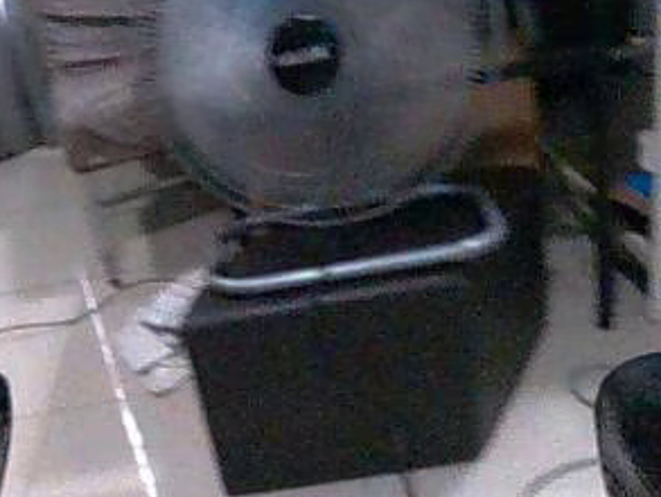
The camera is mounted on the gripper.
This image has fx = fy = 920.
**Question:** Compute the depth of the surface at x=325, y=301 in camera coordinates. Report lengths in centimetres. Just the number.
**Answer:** 113.7

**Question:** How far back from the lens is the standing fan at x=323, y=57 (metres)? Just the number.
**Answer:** 1.070

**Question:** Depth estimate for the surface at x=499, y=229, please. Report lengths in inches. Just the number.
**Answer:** 46.4

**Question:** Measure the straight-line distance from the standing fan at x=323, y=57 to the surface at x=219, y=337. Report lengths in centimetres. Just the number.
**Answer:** 36.1

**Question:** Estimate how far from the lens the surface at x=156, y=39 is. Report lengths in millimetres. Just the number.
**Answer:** 1121

